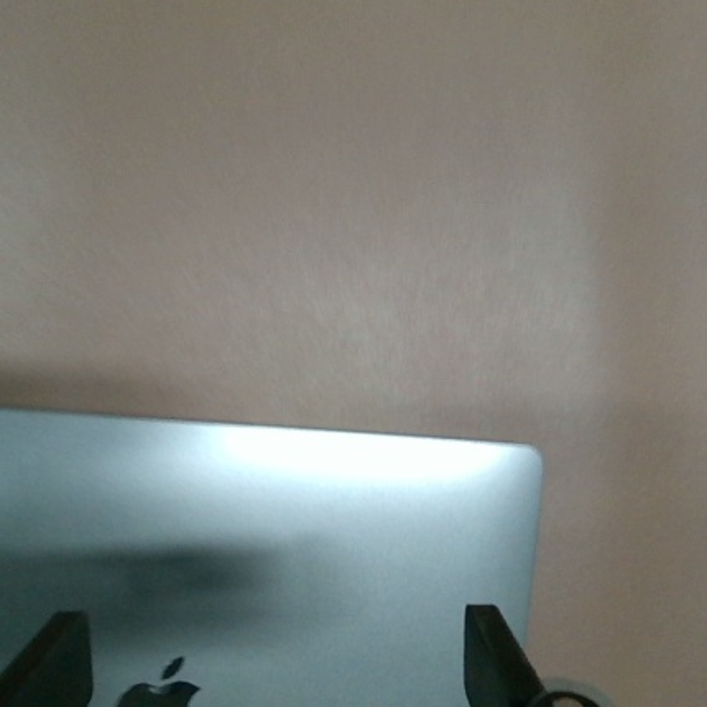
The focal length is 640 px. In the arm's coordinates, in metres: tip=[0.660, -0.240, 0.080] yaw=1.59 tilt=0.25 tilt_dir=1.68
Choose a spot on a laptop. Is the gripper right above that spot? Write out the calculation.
Laptop: pixel (283, 523)
Where the gripper would land: (242, 532)
Gap right in the picture ≈ 0.015 m
Gap up in the picture ≈ 0.002 m
Picture right, in the arm's axes = (cos(yaw), sin(yaw)) = (cos(1.59), sin(1.59)) = (-0.019, 1.000)
Picture up, in the arm's axes = (-sin(yaw), cos(yaw)) = (-1.000, -0.019)
Move = gap right × picture right + gap up × picture up = 0.015 × (-0.019, 1.000) + 0.002 × (-1.000, -0.019) = (-0.002, 0.015) m
Target = tip + move = (0.660, -0.240) + (-0.002, 0.015) = (0.658, -0.225) m
Length of the move = √((-0.002)² + 0.015²) = 0.015 m
Lined up (within 0.02 m)? 0.015 < 0.02, so yes
